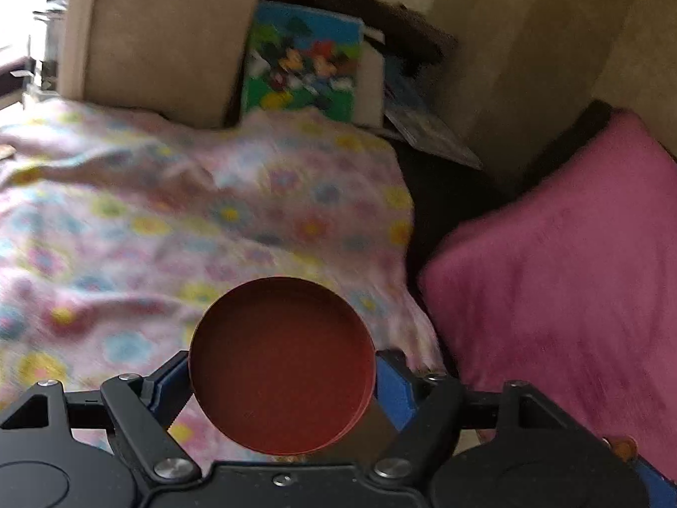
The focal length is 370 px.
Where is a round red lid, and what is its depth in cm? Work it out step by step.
Location: (282, 368)
Edge pixels: (188, 366), (376, 366)
Apparent span = 376 - 188 = 188 px
Actual span ≈ 7.2 cm
Distance from the camera = focal length × actual span / apparent span = 370 × 7.2 / 188 = 14.2 cm
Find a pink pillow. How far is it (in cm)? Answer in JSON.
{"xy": [557, 295], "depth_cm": 40.7}
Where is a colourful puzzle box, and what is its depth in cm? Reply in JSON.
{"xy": [302, 64], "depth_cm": 71.8}
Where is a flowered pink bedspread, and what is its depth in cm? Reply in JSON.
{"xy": [82, 244], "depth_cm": 43.0}
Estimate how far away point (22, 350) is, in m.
0.310
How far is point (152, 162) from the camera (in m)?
0.548
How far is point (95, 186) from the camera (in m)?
0.519
